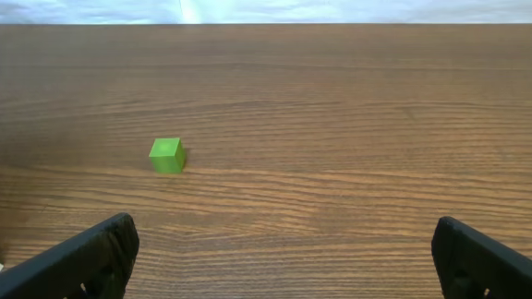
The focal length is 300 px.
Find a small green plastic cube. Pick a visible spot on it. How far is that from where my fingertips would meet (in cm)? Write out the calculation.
Where the fingertips would meet: at (284, 232), depth ≈ 9.9 cm
Small green plastic cube: at (166, 155), depth ≈ 30.8 cm
Ahead = object depth − fingertip depth = 30.8 − 9.9 = 20.9 cm
Right of the fingertips ≈ -11.9 cm
Down from the fingertips ≈ -1.4 cm
Distance = √(ahead² + right² + down²) = √(20.9² + (-11.9)² + (-1.4)²) = 24.1 cm
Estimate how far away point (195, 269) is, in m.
0.241
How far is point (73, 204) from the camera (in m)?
0.289
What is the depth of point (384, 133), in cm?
36.0
